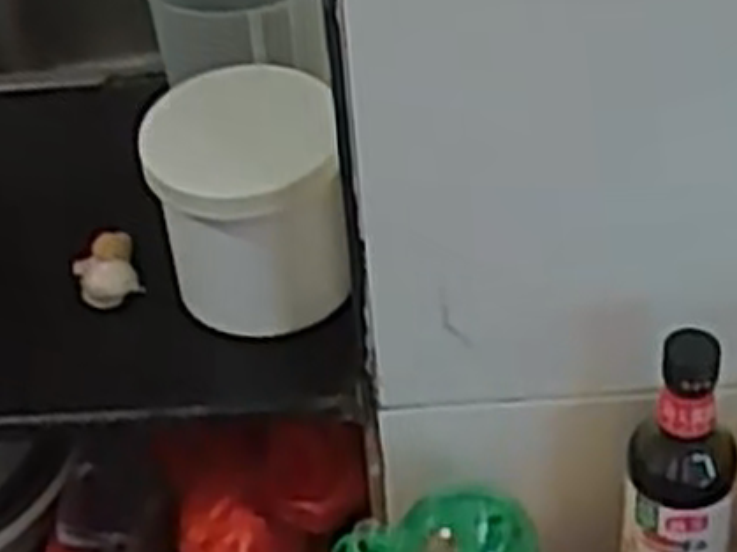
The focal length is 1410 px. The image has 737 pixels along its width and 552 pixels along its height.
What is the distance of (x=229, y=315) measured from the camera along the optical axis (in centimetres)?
94.5

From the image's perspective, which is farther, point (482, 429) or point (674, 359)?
point (482, 429)

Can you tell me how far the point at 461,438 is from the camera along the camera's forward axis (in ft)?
3.09

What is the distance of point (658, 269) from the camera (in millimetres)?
1213

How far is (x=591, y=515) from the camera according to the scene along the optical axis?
96.7 centimetres

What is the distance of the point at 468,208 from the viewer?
125.7cm

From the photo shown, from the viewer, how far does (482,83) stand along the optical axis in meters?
1.09

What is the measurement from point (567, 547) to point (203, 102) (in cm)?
39.5

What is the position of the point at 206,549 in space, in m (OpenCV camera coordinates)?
(-0.113, 0.191, 1.017)

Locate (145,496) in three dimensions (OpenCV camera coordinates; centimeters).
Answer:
(-17.7, 17.5, 115.2)

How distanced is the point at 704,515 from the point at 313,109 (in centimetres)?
34.0

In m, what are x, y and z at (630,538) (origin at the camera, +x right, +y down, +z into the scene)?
(0.159, 0.160, 0.862)

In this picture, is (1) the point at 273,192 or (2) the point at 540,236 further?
(2) the point at 540,236

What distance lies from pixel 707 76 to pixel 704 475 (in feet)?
1.04

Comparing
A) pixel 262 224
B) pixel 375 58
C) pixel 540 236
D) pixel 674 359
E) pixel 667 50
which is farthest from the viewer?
pixel 540 236

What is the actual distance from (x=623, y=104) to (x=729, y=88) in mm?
93

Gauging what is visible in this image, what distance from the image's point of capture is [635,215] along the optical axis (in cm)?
118.1

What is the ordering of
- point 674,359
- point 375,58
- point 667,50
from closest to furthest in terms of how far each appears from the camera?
point 674,359
point 667,50
point 375,58

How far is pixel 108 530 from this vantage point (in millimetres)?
1154

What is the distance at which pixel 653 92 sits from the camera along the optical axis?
40.75 inches

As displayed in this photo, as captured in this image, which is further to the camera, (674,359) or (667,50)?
(667,50)

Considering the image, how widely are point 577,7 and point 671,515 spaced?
1.142 ft

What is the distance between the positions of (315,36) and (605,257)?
0.40m
